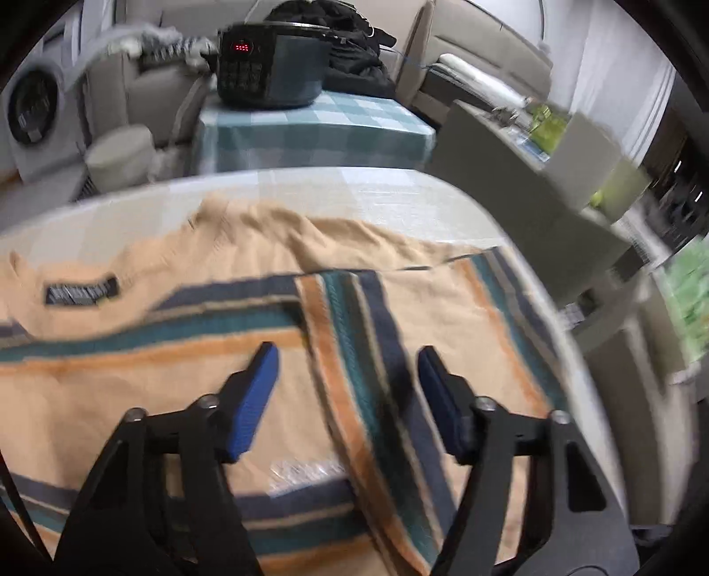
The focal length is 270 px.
Q: how much further back is pixel [215, 159] compared to pixel [517, 407]
Measure in m. A rough figure will do.
A: About 0.37 m further away.
